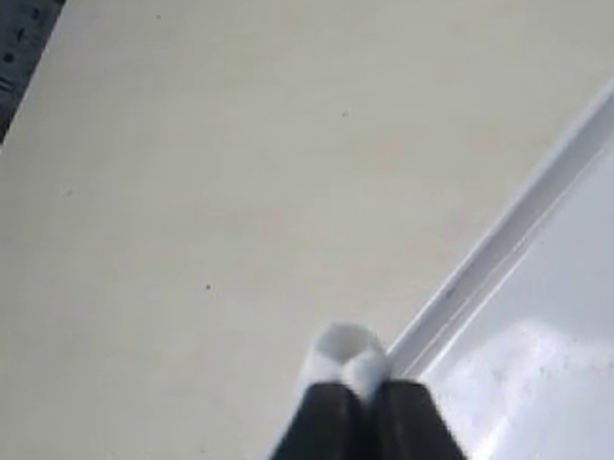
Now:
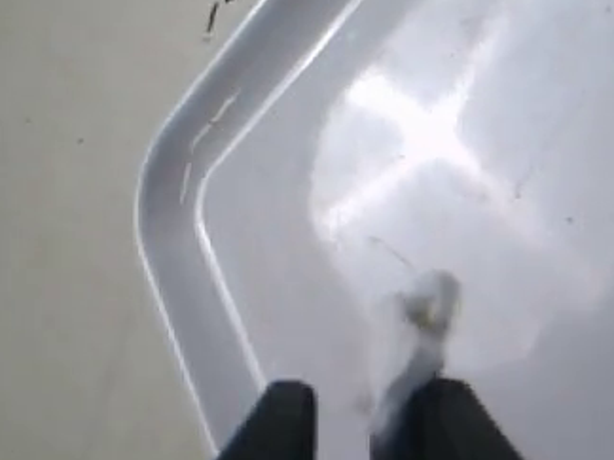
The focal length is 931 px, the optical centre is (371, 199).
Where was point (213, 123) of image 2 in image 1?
hidden
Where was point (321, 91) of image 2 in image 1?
hidden
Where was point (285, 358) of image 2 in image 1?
out of view
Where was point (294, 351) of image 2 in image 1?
out of view
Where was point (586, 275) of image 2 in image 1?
out of view
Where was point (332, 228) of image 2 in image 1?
out of view
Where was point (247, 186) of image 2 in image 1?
out of view
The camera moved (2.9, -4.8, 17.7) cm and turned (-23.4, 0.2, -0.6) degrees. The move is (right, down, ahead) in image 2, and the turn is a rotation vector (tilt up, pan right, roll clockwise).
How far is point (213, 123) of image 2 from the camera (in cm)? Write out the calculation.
Same point in image 1: hidden, so can't triangulate
Depth by eye ≈ 25.0 cm
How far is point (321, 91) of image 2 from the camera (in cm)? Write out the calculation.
Same point in image 1: hidden, so can't triangulate
Depth by eye ≈ 22.7 cm
